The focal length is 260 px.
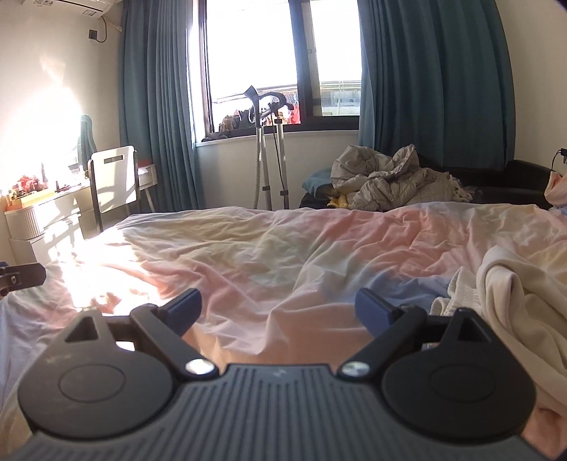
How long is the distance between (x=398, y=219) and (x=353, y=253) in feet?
0.686

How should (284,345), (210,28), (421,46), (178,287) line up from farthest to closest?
(210,28) → (421,46) → (178,287) → (284,345)

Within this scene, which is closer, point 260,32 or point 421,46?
point 421,46

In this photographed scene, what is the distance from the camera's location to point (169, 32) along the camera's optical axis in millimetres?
1501

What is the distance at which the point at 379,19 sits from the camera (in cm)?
121.7

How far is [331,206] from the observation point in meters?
1.300

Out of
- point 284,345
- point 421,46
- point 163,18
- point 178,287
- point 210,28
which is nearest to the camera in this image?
point 284,345

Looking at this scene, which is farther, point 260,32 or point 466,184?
point 260,32

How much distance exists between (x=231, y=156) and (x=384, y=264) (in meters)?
1.609

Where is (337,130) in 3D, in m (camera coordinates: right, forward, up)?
(0.397, 1.666, 0.662)

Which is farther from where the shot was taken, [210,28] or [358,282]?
[210,28]

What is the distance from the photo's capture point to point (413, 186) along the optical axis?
1.147m

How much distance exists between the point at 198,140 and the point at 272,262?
5.481 ft

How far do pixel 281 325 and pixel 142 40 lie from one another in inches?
94.55

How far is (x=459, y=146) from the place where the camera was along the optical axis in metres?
1.425

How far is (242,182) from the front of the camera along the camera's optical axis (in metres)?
1.912

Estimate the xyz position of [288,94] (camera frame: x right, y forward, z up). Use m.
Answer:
(0.078, 1.783, 0.997)

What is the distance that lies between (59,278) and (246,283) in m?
0.419

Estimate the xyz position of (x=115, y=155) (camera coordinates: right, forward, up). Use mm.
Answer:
(-933, 1270, 420)

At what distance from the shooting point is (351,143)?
1659 mm

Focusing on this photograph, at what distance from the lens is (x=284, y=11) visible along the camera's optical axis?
1515 mm

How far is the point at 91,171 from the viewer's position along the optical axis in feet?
3.708

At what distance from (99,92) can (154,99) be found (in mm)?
497
